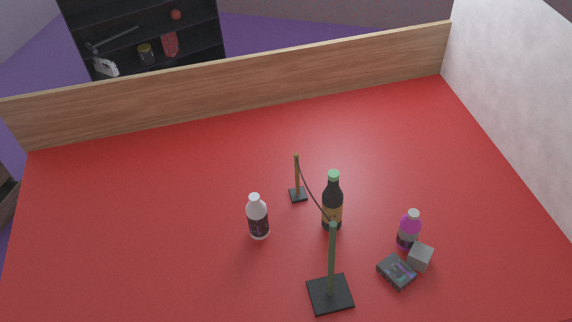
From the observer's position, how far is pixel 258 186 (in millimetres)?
1476

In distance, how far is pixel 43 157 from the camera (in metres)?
1.615

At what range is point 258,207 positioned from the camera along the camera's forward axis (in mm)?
1245

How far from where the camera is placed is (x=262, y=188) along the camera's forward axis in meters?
1.469

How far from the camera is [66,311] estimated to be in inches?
47.92

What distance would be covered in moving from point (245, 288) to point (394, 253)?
1.371 ft

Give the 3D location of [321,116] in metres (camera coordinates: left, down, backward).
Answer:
(-0.131, -0.164, -1.689)

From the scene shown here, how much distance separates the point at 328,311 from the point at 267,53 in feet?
2.893

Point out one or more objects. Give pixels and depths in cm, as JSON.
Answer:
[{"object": "block", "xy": [419, 256], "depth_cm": 121.6}, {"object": "bottle", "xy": [257, 217], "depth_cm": 125.6}]

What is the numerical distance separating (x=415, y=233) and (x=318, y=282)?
0.956 ft

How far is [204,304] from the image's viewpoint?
3.975 feet

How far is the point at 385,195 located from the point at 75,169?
1048 mm

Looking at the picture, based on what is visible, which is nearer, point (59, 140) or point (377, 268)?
point (377, 268)

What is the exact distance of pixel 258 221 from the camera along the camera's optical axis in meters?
1.270

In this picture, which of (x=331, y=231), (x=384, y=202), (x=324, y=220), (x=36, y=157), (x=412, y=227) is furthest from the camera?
(x=36, y=157)

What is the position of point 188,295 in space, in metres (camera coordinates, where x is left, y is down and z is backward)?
(0.263, 0.363, -1.231)

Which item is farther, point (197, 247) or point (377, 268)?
point (197, 247)

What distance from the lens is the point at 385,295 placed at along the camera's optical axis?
120.4 cm
